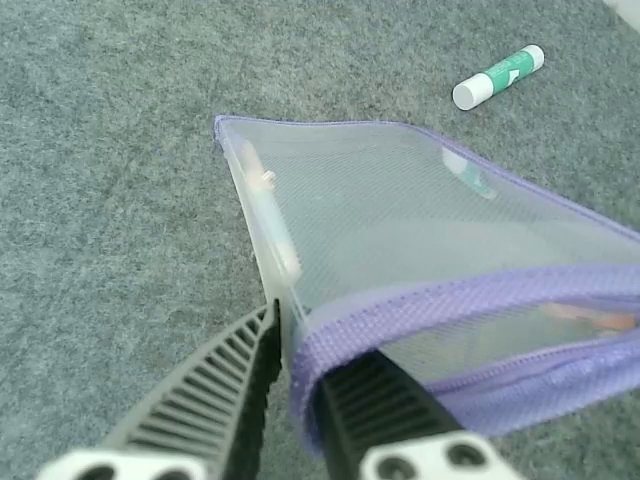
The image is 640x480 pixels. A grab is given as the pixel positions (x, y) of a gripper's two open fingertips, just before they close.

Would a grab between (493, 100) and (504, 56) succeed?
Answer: No

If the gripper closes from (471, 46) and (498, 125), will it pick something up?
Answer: Yes

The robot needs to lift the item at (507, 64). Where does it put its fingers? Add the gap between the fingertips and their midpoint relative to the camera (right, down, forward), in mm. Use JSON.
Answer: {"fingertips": [[486, 55], [511, 100]], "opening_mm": 41, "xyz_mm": [144, -130, 362]}

